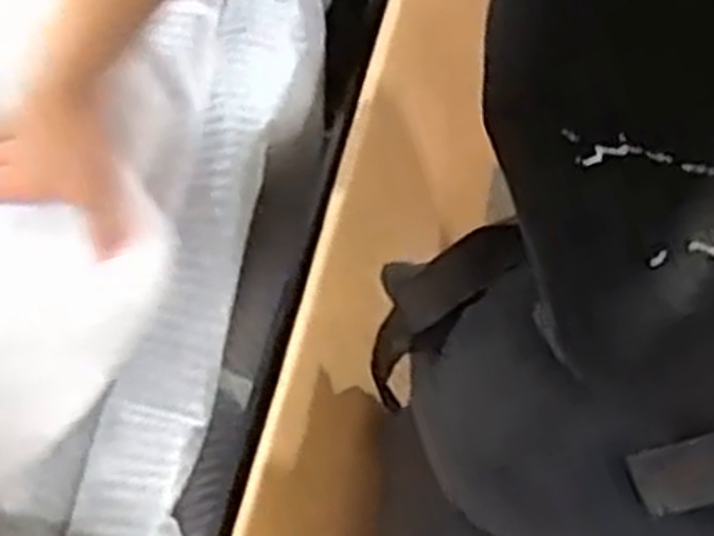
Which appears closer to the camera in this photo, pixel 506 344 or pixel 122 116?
pixel 506 344

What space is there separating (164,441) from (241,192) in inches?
5.97

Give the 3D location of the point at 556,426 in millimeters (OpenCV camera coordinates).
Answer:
(78, 62, 437)

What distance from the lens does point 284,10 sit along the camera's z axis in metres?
0.710

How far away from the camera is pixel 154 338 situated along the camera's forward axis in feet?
1.970

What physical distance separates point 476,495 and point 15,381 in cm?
25.1

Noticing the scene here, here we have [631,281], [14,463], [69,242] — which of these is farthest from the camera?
[69,242]

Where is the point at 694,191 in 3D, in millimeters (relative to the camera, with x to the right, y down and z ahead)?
(104, -24, 344)

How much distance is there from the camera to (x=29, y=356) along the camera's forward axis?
56.9cm

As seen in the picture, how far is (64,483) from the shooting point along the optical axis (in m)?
0.584

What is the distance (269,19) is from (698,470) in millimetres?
427

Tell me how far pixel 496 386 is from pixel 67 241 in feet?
0.964

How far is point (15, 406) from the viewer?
1.804ft

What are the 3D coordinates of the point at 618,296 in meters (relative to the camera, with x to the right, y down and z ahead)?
(0.084, 0.009, 0.362)

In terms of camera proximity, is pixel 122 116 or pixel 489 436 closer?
pixel 489 436

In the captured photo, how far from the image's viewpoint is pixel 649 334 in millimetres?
367

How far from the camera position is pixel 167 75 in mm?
661

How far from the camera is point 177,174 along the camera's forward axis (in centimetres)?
63.8

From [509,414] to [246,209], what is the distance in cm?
25.5

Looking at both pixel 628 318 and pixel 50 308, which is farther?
pixel 50 308

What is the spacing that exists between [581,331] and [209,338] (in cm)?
28.8

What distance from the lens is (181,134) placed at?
0.664 metres

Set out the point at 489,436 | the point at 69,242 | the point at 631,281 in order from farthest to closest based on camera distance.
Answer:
the point at 69,242 → the point at 489,436 → the point at 631,281
